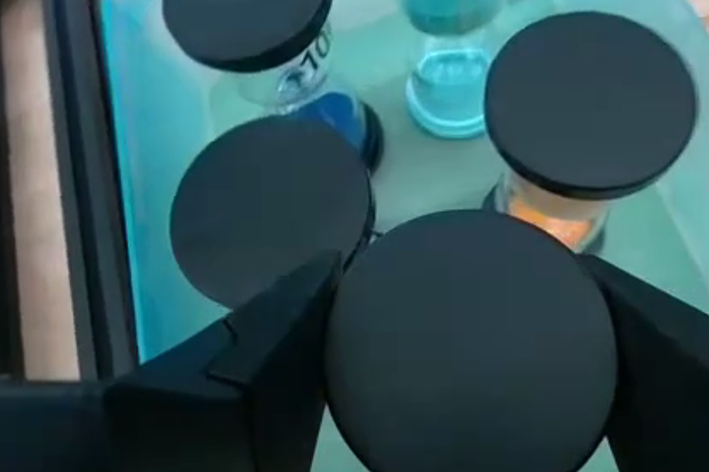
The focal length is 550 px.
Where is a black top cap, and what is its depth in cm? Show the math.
Location: (592, 91)
Endpoints: (486, 105), (696, 105)
Size in the image = 696 - 486 = 210 px
Real size ≈ 4.5 cm
Depth = focal length * real size / size in the image = 550 * 4.5 / 210 = 11.8 cm
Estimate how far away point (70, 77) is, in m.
0.25
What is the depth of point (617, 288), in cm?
8.7
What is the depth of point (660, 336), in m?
0.07
